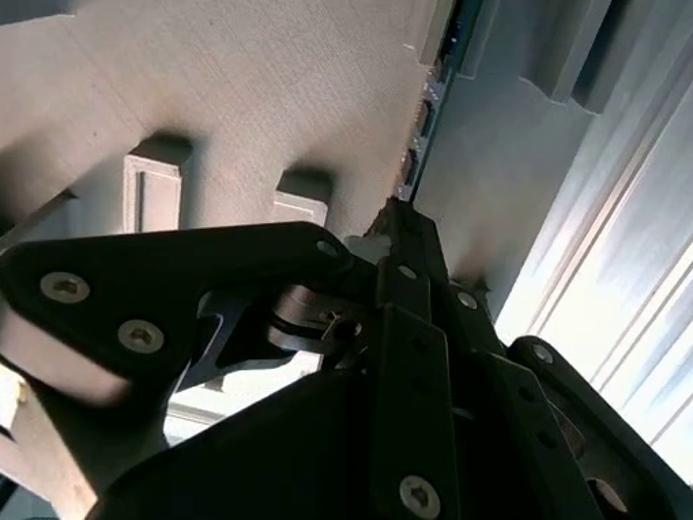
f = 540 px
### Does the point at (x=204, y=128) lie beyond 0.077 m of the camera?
yep

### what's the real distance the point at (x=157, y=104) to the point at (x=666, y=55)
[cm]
15.6 cm

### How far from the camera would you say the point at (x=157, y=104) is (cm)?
17.1 cm

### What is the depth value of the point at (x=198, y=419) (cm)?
25.4 cm

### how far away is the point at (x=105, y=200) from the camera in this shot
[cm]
19.0 cm

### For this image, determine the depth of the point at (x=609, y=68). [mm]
134 mm

